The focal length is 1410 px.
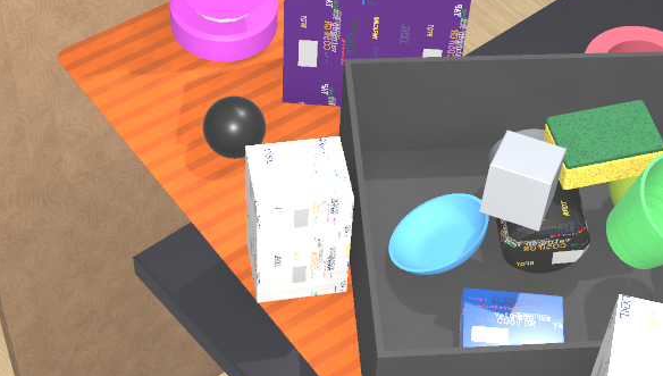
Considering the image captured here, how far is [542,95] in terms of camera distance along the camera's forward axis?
1258mm

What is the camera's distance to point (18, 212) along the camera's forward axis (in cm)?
158.6

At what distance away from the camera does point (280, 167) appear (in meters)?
1.118

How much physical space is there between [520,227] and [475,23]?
1.559 meters

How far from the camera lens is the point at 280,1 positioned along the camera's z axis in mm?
1423

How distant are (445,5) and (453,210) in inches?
7.06

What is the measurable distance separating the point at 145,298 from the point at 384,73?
76.7 cm

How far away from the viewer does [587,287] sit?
121.2 centimetres

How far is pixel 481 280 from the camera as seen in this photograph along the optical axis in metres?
1.213

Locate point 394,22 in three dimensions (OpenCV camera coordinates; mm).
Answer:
(56, -146, 1246)

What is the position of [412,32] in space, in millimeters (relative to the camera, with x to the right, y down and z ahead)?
(72, -138, 1254)

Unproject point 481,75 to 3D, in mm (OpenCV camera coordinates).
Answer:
(132, -98, 1231)

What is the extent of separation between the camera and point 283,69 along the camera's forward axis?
130.1 centimetres

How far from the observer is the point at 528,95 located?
1.257 m

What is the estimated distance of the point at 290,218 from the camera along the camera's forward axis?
1.109 metres
